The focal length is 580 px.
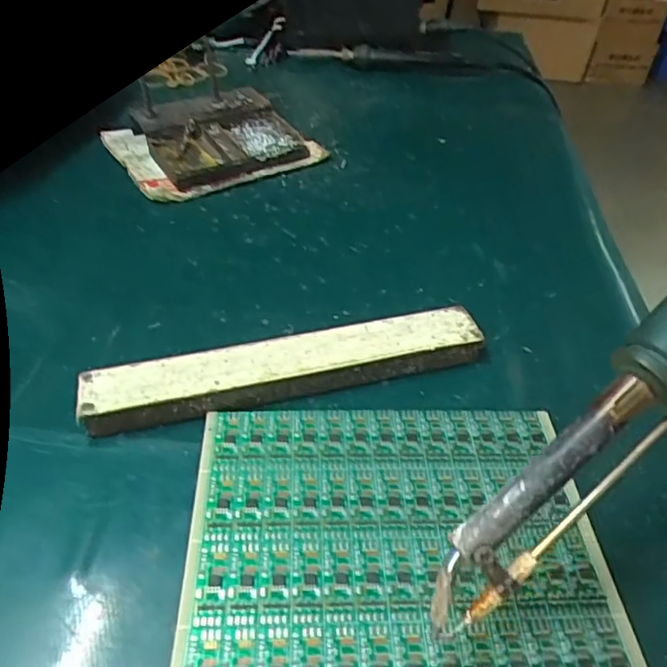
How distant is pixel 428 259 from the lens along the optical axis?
15.33 inches

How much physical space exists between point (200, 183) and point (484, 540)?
13.11 inches

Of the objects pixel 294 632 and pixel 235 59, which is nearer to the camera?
pixel 294 632

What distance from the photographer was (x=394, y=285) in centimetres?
36.6

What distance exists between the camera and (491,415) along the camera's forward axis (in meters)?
0.287

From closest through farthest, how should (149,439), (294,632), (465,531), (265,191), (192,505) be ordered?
1. (465,531)
2. (294,632)
3. (192,505)
4. (149,439)
5. (265,191)

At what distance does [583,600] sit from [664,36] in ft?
8.747

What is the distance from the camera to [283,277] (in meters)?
0.366

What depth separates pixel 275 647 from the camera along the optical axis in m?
0.208

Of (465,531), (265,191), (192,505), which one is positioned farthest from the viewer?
(265,191)

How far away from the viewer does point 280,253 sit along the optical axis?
387mm

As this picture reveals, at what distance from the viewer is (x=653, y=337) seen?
0.641 ft

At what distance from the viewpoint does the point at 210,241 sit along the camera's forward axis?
0.390m

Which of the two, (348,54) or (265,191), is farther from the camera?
(348,54)

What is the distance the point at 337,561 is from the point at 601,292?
9.29 inches

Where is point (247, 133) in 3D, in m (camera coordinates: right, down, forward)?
(-0.072, -0.166, 0.486)

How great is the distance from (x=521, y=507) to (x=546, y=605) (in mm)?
61

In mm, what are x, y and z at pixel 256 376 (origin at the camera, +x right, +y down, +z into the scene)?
(-37, 21, 281)

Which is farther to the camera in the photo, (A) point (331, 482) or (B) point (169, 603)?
(A) point (331, 482)

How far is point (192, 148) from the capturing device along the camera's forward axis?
17.99 inches

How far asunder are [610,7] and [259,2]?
2182 mm

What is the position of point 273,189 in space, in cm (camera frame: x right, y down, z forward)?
(-4.5, -10.9, 44.1)

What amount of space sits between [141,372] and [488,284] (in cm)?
21.5
